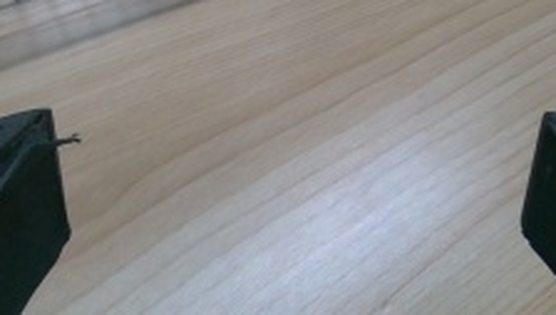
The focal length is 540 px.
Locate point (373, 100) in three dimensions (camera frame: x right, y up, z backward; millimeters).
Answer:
(34, 21, -195)

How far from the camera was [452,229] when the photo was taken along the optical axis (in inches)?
6.56

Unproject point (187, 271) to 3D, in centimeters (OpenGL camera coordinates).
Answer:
(-2.6, -3.2, -15.2)

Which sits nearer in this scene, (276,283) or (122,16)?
(276,283)

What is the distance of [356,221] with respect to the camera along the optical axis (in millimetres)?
166

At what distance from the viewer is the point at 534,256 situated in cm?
16.3

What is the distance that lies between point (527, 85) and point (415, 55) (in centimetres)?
4.3

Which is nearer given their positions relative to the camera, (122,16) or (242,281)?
(242,281)

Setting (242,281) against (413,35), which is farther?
(413,35)

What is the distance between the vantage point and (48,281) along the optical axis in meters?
0.15

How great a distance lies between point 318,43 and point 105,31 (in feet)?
0.27

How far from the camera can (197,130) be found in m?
0.18

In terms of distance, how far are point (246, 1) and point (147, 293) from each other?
129 millimetres

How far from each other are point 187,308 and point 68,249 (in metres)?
0.04

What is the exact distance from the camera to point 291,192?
6.70 inches

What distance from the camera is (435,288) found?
0.15 m

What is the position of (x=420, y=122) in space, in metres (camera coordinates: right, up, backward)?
(0.050, 0.012, -0.191)

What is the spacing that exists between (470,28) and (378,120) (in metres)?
0.07

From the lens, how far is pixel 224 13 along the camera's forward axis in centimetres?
21.7

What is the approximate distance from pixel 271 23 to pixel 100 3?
70 mm

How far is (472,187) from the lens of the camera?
0.580 feet
